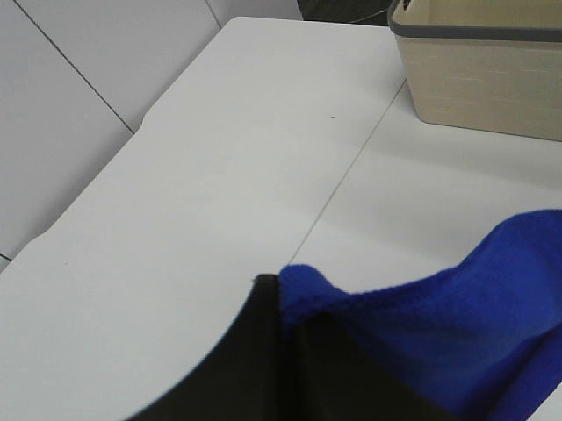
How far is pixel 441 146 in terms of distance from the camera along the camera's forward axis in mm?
717

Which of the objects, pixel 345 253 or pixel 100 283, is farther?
pixel 100 283

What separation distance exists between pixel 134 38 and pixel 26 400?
0.750m

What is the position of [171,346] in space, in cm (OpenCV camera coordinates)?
(-16.8, 24.3, 68.1)

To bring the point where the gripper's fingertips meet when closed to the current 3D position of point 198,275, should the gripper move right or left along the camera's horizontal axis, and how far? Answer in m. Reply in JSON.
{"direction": "left", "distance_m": 0.137}

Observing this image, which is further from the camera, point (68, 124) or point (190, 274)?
point (68, 124)

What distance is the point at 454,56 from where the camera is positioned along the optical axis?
59.9 centimetres

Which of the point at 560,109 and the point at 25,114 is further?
the point at 25,114

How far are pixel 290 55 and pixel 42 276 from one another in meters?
0.707

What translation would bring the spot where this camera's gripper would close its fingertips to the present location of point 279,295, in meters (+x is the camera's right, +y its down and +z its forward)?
(0.000, -0.007, -0.019)

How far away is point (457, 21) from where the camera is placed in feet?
2.272

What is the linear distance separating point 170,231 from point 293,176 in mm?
256

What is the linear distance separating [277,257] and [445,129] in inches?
13.95

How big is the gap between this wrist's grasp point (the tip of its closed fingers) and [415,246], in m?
0.552

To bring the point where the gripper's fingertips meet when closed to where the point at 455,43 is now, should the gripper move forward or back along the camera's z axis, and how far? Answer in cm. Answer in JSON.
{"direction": "forward", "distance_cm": 46.0}

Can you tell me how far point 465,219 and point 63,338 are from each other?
0.693 metres

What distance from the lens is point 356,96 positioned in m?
0.854

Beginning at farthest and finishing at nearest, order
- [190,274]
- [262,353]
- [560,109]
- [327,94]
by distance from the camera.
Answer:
1. [327,94]
2. [190,274]
3. [560,109]
4. [262,353]

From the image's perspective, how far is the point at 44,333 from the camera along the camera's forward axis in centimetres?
78.5

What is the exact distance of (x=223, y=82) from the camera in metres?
1.037

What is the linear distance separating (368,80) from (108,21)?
0.564m

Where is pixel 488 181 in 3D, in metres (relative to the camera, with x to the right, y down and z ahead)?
(0.312, -0.014, 0.651)

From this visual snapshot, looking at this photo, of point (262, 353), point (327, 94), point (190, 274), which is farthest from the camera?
point (327, 94)

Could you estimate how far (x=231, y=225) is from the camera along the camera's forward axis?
2.555 ft

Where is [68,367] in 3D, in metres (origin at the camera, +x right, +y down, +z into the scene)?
(-0.350, 0.293, 0.725)

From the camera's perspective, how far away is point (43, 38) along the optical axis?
0.839 meters

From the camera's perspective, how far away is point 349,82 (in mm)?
883
